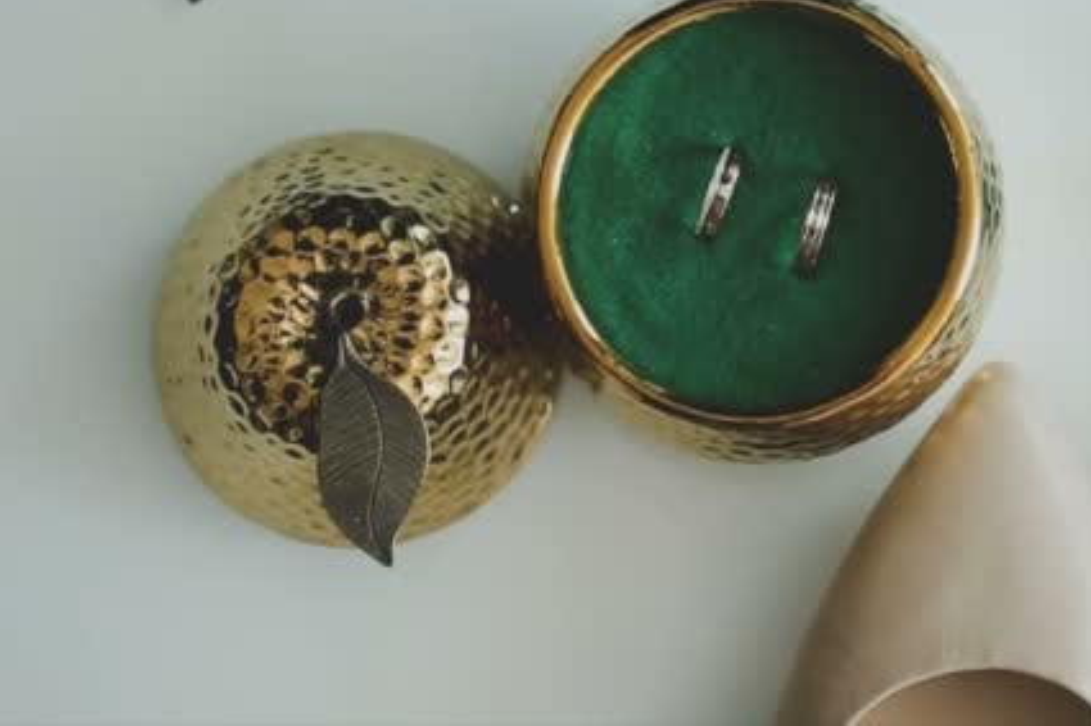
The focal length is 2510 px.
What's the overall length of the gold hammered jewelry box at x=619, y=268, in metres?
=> It comes to about 0.179 metres.
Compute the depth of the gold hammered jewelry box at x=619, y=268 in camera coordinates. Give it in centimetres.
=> I'd say 52.3 centimetres.
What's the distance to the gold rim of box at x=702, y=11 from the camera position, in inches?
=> It's about 20.5 inches away.
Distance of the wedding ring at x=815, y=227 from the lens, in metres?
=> Estimated at 0.514 metres.
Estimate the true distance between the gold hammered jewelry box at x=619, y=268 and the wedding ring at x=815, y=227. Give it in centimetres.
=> ~4.2 centimetres
